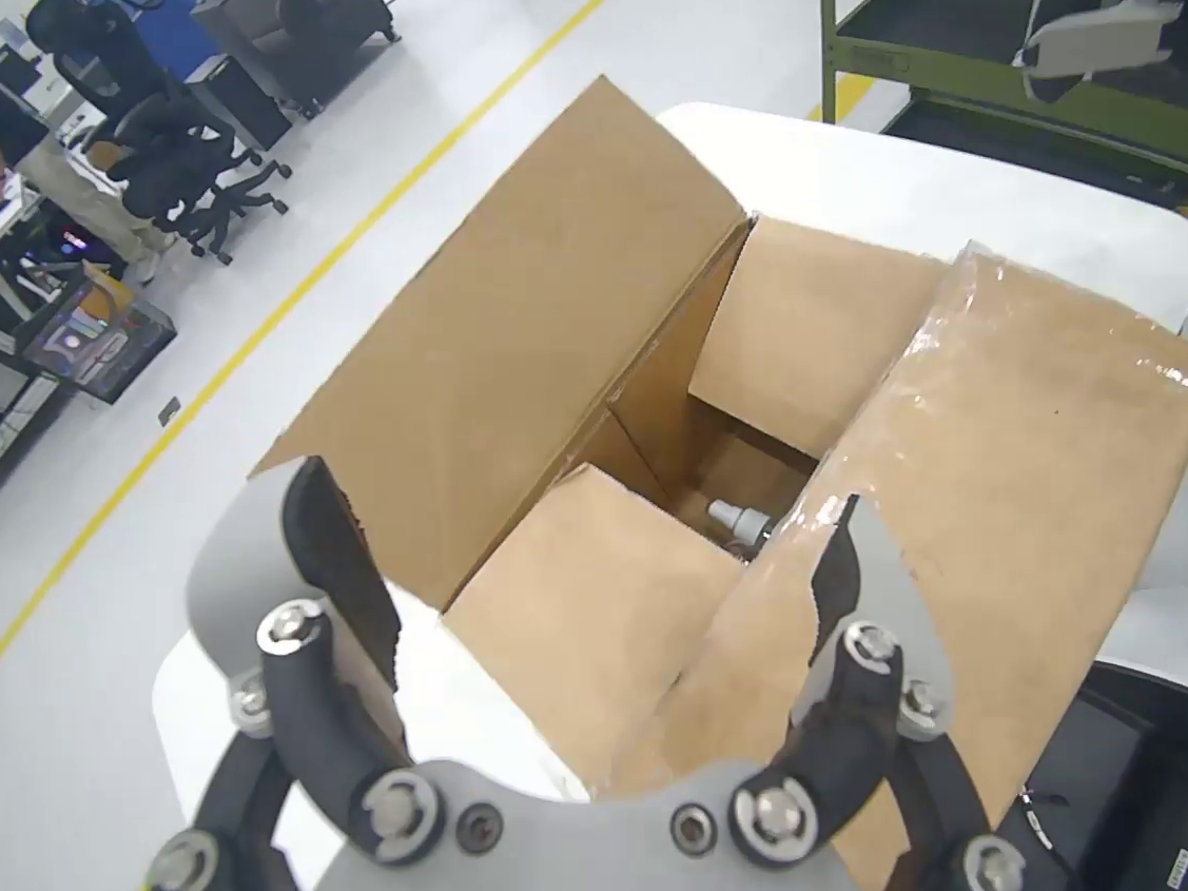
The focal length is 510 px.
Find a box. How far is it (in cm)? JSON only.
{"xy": [525, 334], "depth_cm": 29.4}
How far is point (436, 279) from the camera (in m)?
0.282
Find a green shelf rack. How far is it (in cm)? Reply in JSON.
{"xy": [888, 17], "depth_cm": 81.7}
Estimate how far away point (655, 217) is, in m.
0.305
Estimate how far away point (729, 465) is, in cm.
41.6
